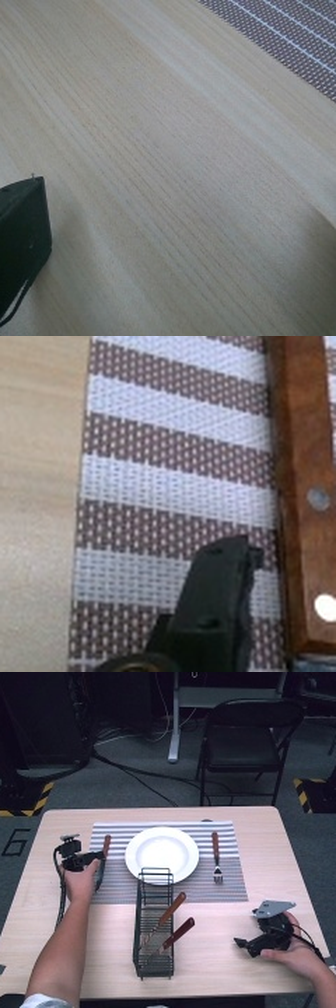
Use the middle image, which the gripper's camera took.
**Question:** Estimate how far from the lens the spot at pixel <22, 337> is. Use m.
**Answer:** 0.142 m

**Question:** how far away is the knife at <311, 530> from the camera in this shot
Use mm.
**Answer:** 123 mm

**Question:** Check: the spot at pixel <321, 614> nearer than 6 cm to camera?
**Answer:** no

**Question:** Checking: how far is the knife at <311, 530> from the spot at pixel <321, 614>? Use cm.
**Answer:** 1.9 cm

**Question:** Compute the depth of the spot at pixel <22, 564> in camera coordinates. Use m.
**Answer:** 0.115 m

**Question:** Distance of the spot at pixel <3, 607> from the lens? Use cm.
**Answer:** 11.0 cm

